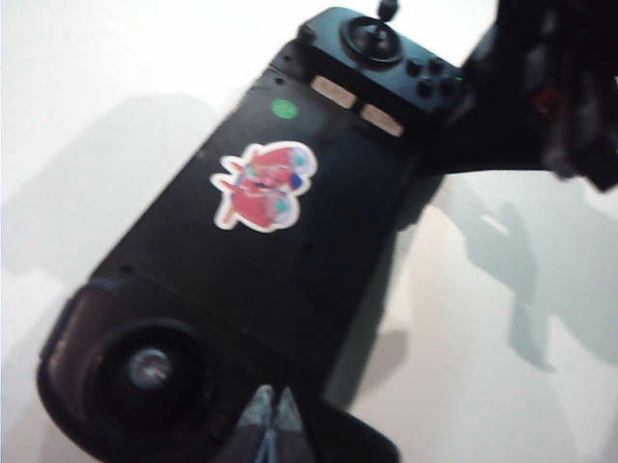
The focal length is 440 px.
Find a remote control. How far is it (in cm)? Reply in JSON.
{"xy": [290, 241], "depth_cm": 15.5}
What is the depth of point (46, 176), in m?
0.163
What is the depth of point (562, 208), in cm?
27.1
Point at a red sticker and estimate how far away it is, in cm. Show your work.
Pixel: (263, 185)
Edge pixels: (220, 192), (310, 183)
Apparent size = sqrt((310 - 220)^2 + (192 - 183)^2) = 90 px
Actual size ≈ 3.4 cm
Depth = focal length * actual size / apparent size = 440 * 3.4 / 90 = 16.6 cm
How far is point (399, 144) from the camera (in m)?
0.194
